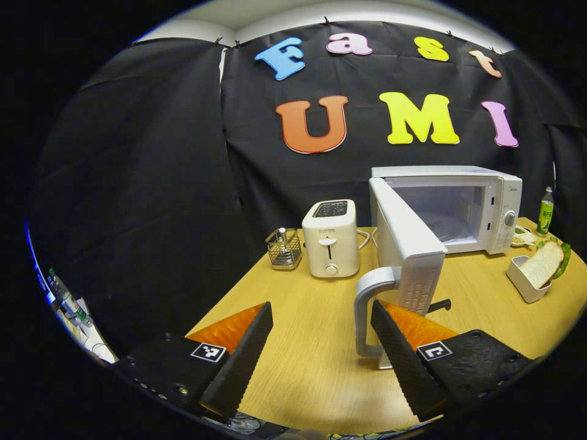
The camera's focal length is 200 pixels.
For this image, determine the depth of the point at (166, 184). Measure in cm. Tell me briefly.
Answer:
The depth is 61 cm.
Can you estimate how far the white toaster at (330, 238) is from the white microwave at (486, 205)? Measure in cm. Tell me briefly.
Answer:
~40 cm
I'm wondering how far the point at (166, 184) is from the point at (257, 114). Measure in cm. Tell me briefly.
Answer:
I'd say 50 cm.
